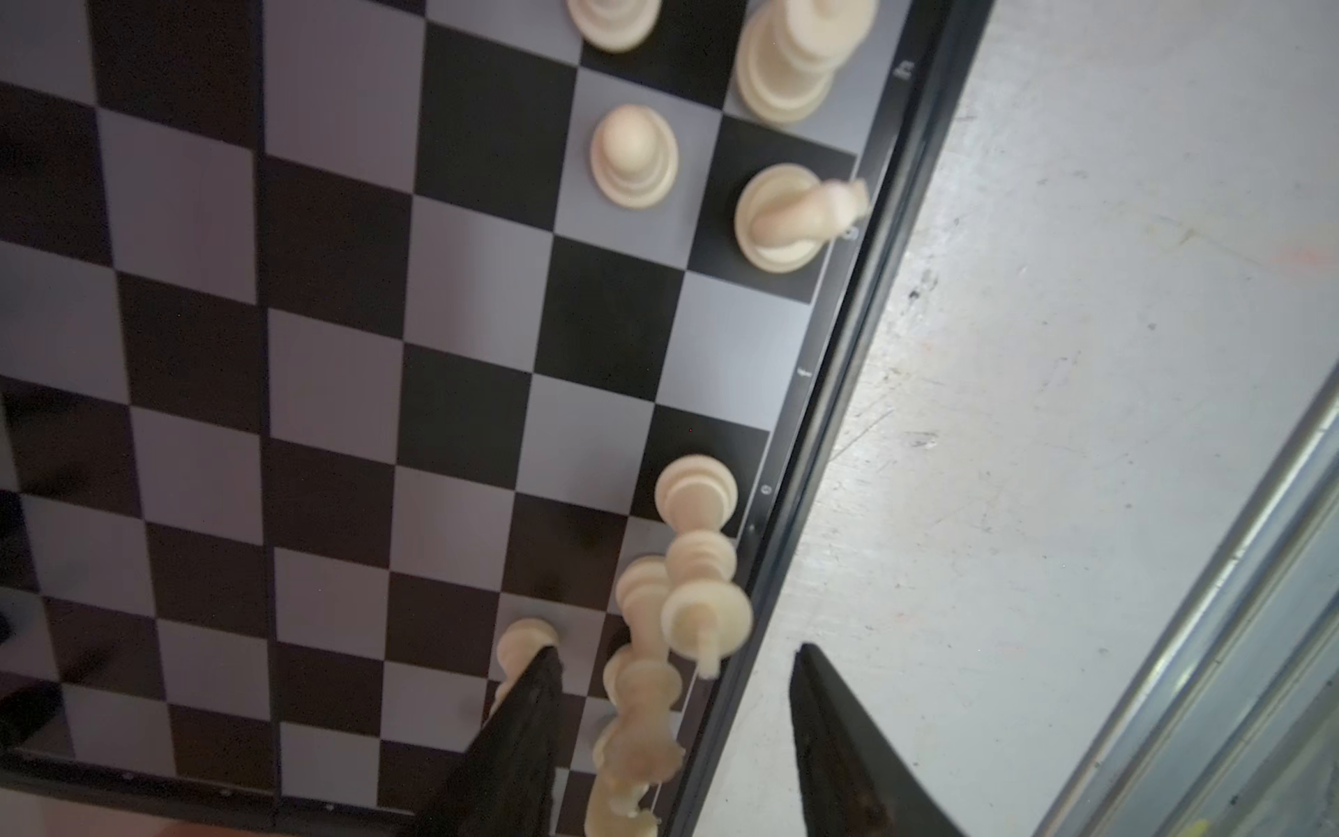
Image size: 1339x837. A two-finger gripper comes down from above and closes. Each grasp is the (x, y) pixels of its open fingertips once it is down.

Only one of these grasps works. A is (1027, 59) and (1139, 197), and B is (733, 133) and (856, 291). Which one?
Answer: B

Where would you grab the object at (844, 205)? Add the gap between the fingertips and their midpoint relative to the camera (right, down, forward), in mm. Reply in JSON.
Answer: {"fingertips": [[776, 119], [796, 331]], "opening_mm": 35, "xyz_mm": [21, -32, 87]}

